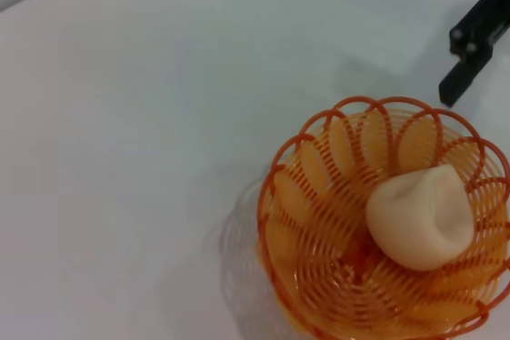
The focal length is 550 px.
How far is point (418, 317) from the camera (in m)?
0.295
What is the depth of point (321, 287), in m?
0.302
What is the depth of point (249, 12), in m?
0.482
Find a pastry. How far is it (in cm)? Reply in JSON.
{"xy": [421, 217], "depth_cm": 30.6}
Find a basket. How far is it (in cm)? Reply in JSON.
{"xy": [309, 235], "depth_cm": 32.1}
